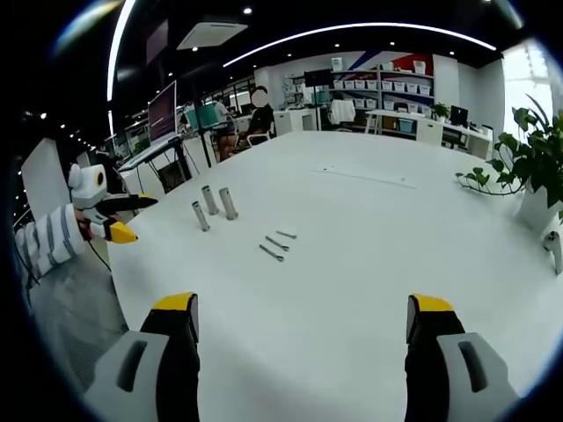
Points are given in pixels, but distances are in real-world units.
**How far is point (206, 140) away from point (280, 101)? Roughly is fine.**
Approx. 174 in

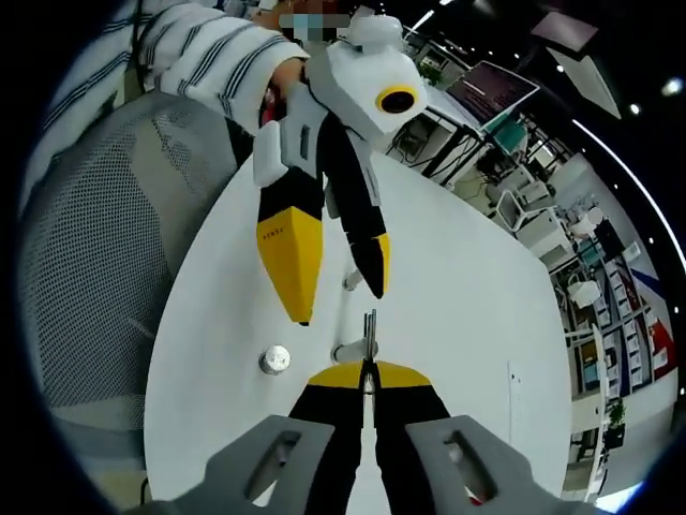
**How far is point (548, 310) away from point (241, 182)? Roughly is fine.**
Approx. 38 in

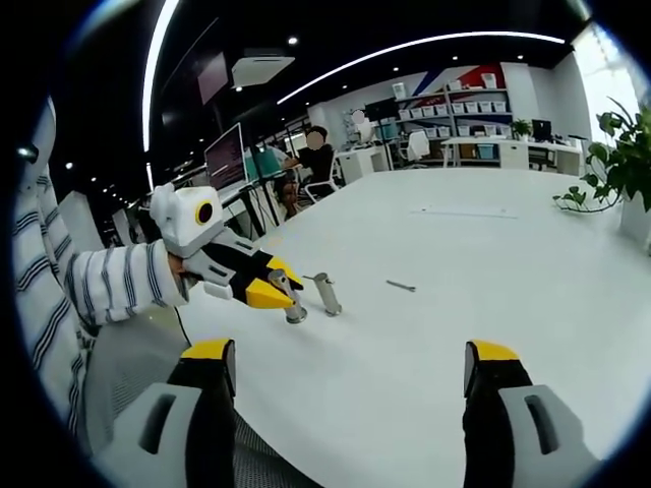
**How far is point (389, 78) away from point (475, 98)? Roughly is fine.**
Approx. 95 in

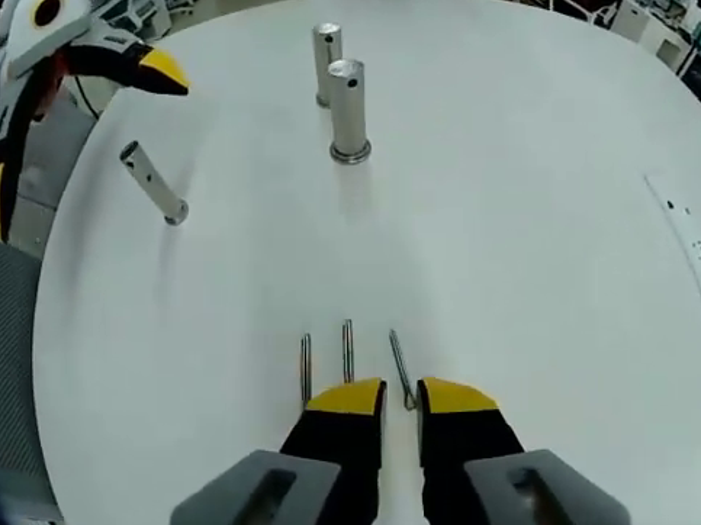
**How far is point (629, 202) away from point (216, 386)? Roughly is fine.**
Approx. 12 in

